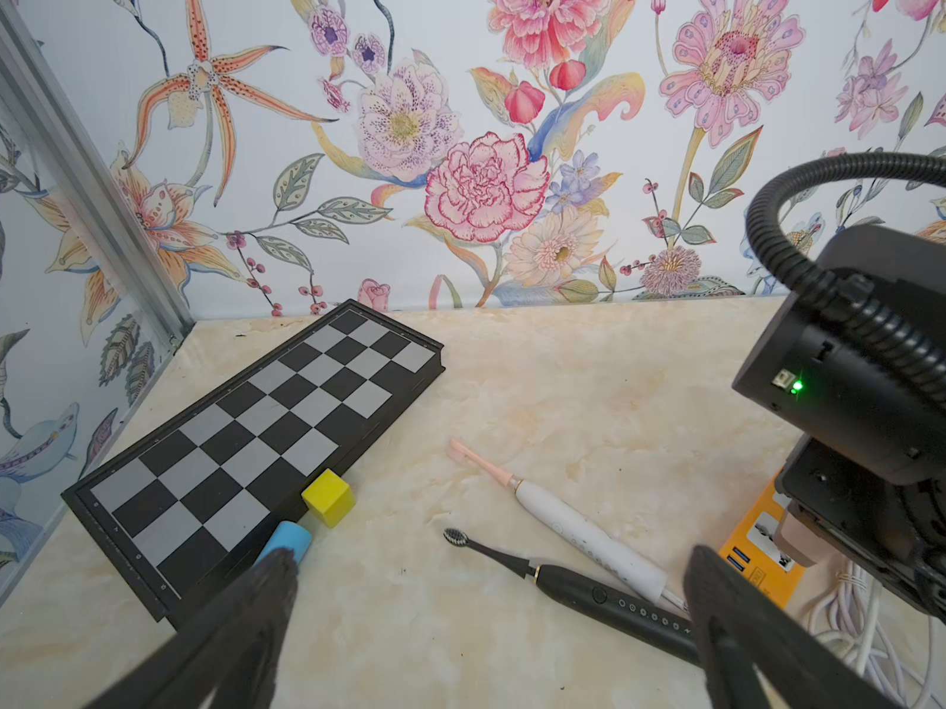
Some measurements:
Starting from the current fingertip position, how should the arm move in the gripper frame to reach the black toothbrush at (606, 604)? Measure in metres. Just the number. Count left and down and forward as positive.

(-0.083, +0.202, +0.118)

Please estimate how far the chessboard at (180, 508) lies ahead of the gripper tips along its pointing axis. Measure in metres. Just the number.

0.169

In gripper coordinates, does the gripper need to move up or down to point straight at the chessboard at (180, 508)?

down

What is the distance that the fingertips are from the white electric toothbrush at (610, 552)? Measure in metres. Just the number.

0.267

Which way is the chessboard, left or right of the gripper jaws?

left

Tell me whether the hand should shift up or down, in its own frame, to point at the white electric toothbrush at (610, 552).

down

